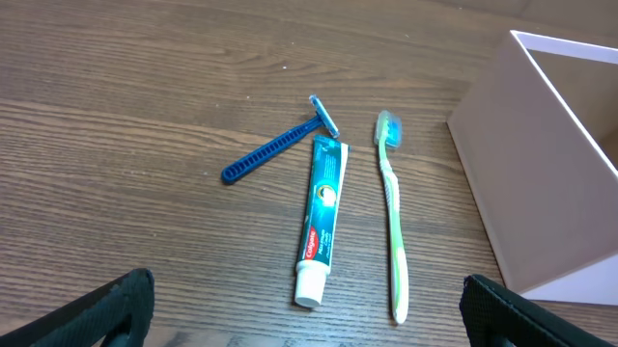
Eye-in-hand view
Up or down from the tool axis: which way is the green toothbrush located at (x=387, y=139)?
down
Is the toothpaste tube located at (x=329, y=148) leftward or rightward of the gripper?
right
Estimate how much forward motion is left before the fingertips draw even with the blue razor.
6.6 in
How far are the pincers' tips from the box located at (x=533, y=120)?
8.5 in
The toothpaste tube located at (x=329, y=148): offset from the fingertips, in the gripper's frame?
0.6 in right, 1.0 in down and 7.0 in forward
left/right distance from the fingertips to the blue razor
1.5 in left
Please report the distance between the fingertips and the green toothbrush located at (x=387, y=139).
8.8 in
